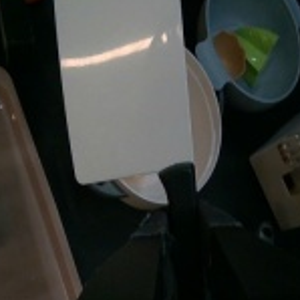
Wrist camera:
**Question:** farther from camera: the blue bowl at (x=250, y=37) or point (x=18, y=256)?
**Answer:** The blue bowl at (x=250, y=37).

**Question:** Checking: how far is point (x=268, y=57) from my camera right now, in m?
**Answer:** Approx. 0.383 m.

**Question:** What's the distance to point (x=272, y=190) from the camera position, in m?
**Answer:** Approx. 0.346 m.

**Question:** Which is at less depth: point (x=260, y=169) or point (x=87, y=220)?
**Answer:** Point (x=87, y=220).

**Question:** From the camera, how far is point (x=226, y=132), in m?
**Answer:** Approx. 0.374 m.

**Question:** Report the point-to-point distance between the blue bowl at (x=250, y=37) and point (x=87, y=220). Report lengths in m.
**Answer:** Approx. 0.236 m.

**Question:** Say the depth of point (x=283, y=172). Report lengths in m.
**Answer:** Approx. 0.318 m.

